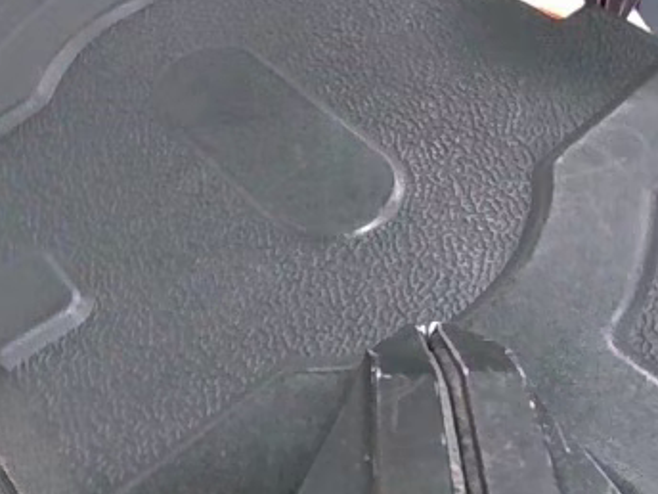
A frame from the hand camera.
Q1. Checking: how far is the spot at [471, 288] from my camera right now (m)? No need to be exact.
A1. I'd estimate 0.13 m.

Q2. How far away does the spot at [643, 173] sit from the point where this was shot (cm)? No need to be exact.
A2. About 14 cm from the camera.

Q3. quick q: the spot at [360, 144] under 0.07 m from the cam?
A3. no

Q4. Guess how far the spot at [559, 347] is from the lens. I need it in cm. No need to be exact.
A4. It's 12 cm away.

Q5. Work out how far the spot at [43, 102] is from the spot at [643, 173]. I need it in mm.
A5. Roughly 119 mm.

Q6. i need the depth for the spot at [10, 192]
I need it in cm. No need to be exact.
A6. Looks like 15 cm.

